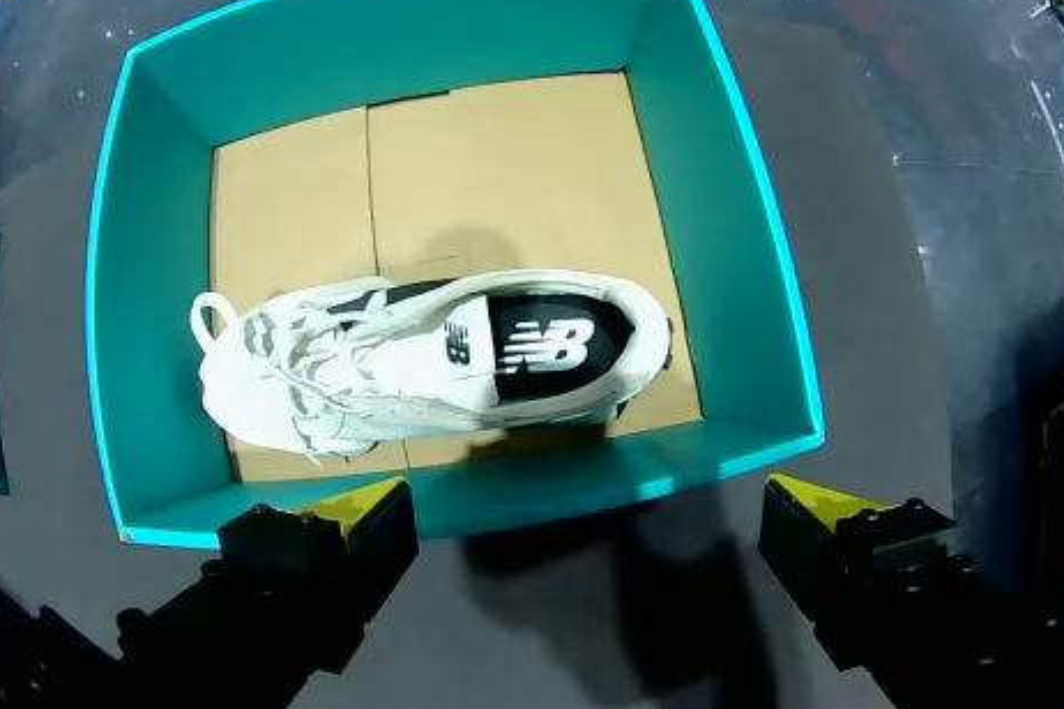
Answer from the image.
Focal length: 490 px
### Imagine wiping the image blank with a sideways stroke beginning at the left border. Does the white sneaker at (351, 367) vanish ahead of the centre point?
yes

### Which side edge of the image is the white sneaker close to, left or right?
left

